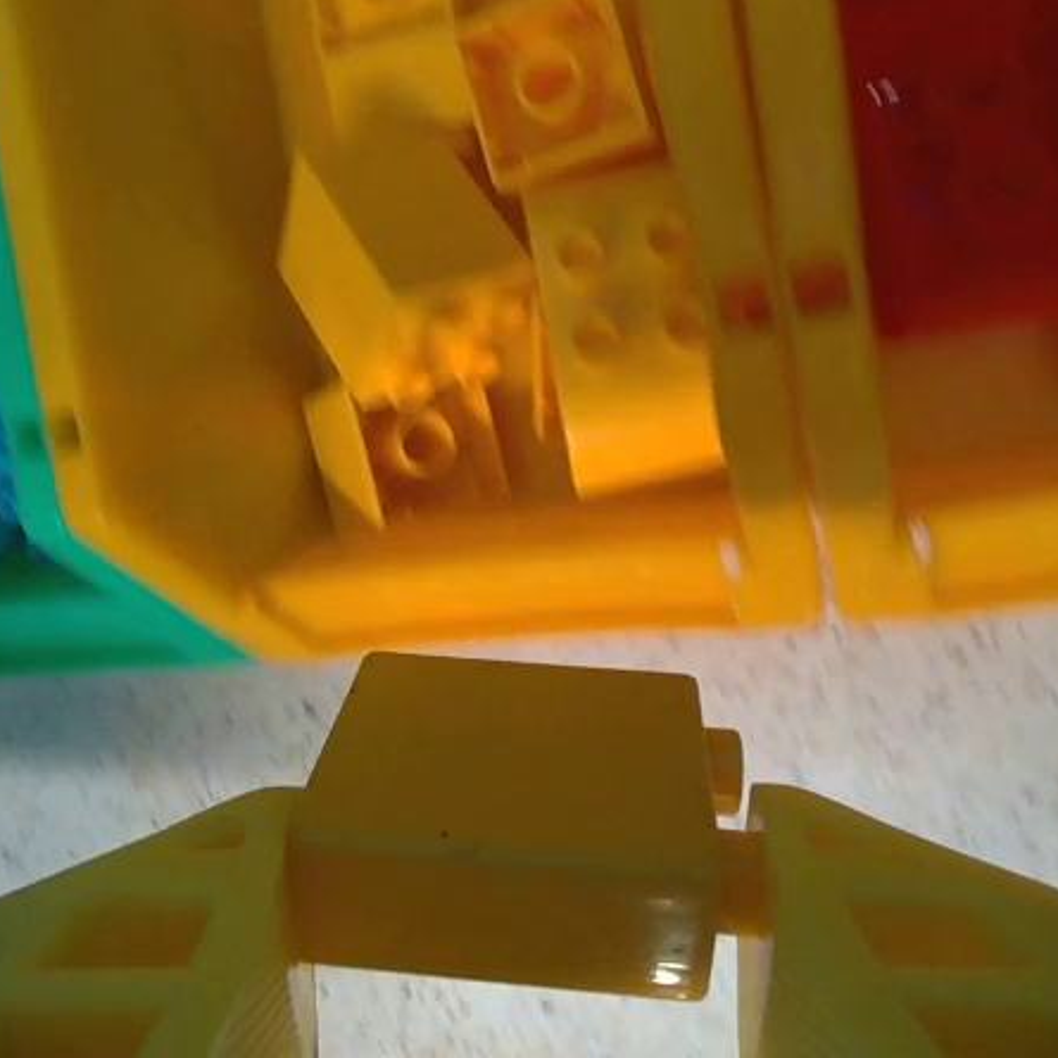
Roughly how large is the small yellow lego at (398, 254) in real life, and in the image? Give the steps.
Actual span ≈ 5.1 cm
Opposite edges: (339, 151), (470, 380)
Span in the image = √((470 - 339)² + (380 - 151)²) = 264 px
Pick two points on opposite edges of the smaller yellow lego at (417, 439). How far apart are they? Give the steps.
Actual span ≈ 4.0 cm
Opposite edges: (320, 464), (493, 421)
Span in the image = √((493 - 320)² + (464 - 421)²) = 178 px
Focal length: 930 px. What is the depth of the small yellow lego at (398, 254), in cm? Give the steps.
Depth = focal length · actual span / span in the image = 930 · 5.1 / 264 = 18.0 cm
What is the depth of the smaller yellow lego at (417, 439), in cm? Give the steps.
Depth = focal length · actual span / span in the image = 930 · 4.0 / 178 = 20.9 cm
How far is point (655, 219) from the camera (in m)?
0.167
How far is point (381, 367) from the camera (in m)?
0.176
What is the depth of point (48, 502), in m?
0.161
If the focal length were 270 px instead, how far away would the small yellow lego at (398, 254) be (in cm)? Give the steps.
Depth = focal length · actual span / span in the image = 270 · 5.1 / 264 = 5.2 cm
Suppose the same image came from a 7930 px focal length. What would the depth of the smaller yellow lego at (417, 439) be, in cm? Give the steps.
Depth = focal length · actual span / span in the image = 7930 · 4.0 / 178 = 178.2 cm
